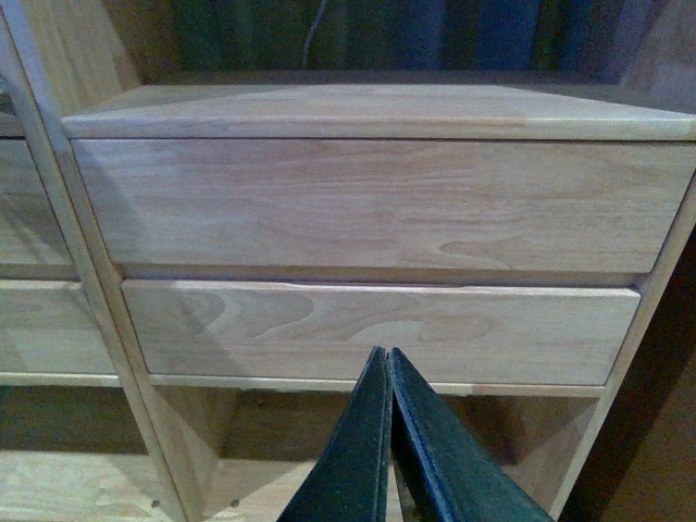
**Question:** From the camera's point of view, which is nearer: the spot at pixel (332, 212) or the spot at pixel (460, 443)?
**Answer:** the spot at pixel (460, 443)

**Question:** From the camera's point of view, which is nearer: the drawer fronts at (370, 200) or the spot at pixel (222, 52)?
**Answer:** the drawer fronts at (370, 200)

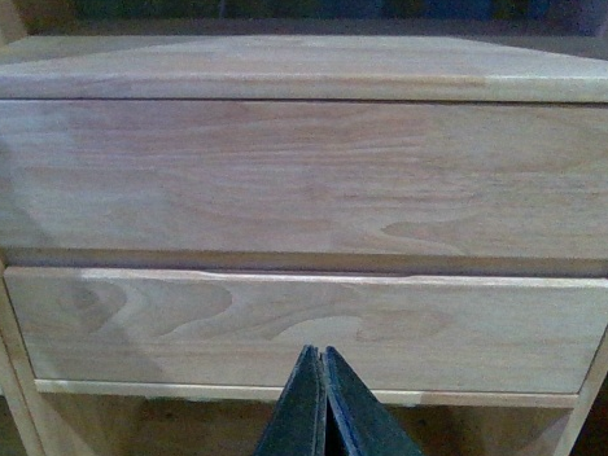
**Question:** From the camera's point of view, which is nearer: the drawer fronts at (313, 179) or the spot at pixel (262, 347)?
**Answer:** the drawer fronts at (313, 179)

**Question:** From the camera's point of view, which is nearer: the spot at pixel (598, 224) or the spot at pixel (350, 77)?
**Answer:** the spot at pixel (350, 77)

